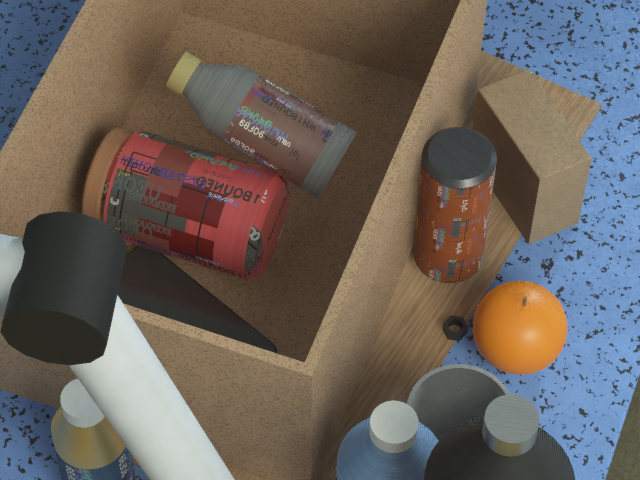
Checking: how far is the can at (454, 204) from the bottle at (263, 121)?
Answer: 0.15m
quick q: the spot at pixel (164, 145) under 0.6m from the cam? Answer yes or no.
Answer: No
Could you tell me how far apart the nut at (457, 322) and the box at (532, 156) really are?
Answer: 0.14m
